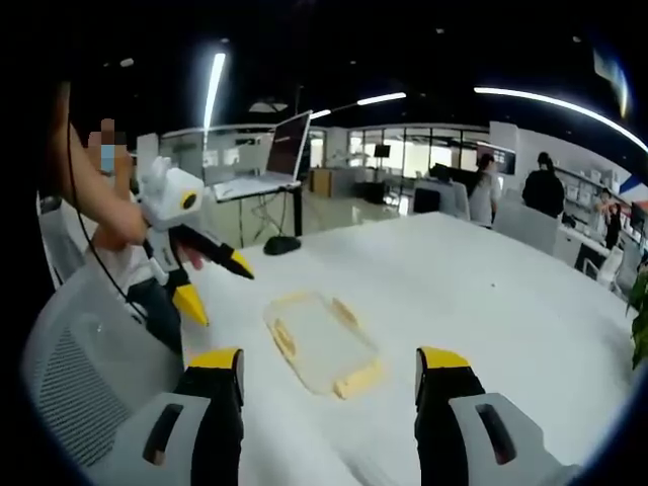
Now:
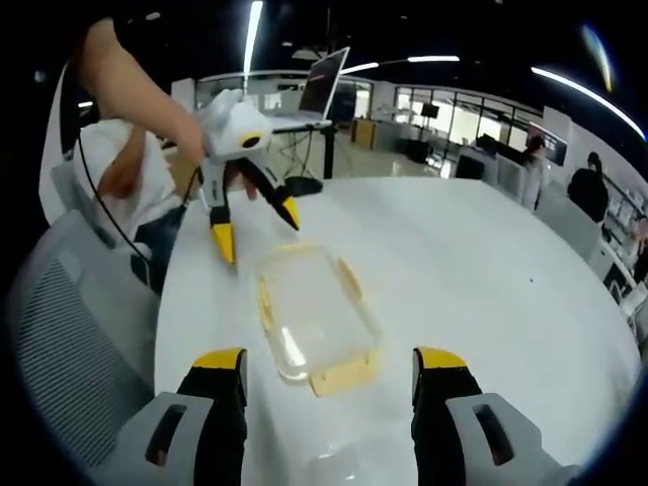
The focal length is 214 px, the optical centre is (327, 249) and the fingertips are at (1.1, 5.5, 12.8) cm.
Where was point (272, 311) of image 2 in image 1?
[294, 345]
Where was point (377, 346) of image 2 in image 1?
[378, 357]
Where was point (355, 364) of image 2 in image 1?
[365, 370]
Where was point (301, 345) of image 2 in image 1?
[319, 366]
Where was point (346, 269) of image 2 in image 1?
[341, 305]
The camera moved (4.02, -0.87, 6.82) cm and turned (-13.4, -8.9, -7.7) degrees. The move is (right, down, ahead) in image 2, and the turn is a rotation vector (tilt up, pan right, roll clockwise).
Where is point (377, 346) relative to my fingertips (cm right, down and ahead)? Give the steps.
In image 1: (378, 357)
Lens distortion: too large to triangulate
Estimated depth ~ 19.8 cm
Right of the camera ~ 5.0 cm
Down from the camera ~ 9.9 cm
From the fingertips = (right, down, depth) - fingertips = (5.0, 9.9, 19.8) - (1.1, 5.5, 12.8) = (3.9, 4.4, 7.0) cm
Would closing now pinch that exact spot? no
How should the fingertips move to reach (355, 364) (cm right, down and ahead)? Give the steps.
In image 1: (365, 370)
Lens distortion: too large to triangulate
Estimated depth ~ 18.0 cm
Right of the camera ~ 2.6 cm
Down from the camera ~ 10.8 cm
From the fingertips = (right, down, depth) - fingertips = (2.6, 10.8, 18.0) - (1.1, 5.5, 12.8) = (1.5, 5.3, 5.2) cm
Would closing now pinch that exact spot? no
